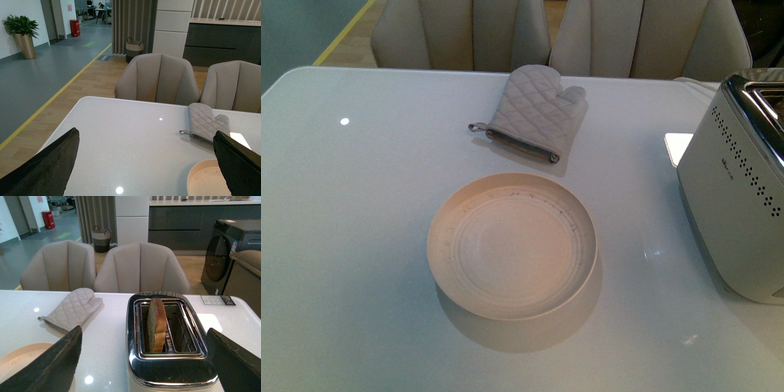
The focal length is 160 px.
Query: How far are you from the toaster at 169,359? Measure from the fingertips.
A: 191 mm
B: 115 mm
C: 530 mm
D: 318 mm
Result: A
Query: How far should you strafe to line up with the bread at 157,324?
A: left by 39 mm
B: right by 39 mm
Result: B
Query: how far do the fingers have to go forward to get to the bread at 157,324
A: 318 mm
B: 149 mm
C: 675 mm
Result: B
